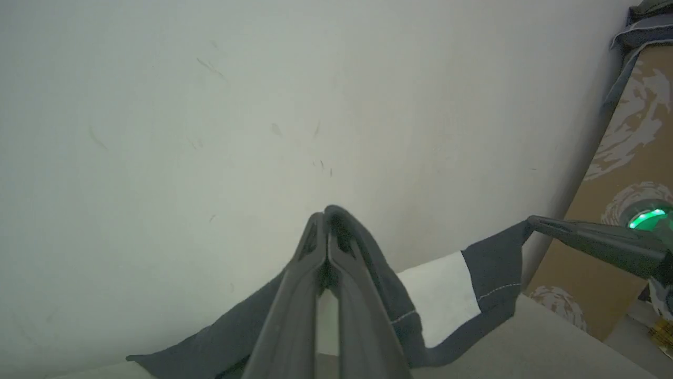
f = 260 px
From the look of it, the spot at (x=125, y=37) is 248 mm from the camera.
From the look of it, the spot at (x=275, y=263) is 428 mm from the camera.
From the look of it, the spot at (x=490, y=357) is 341 mm from the camera.
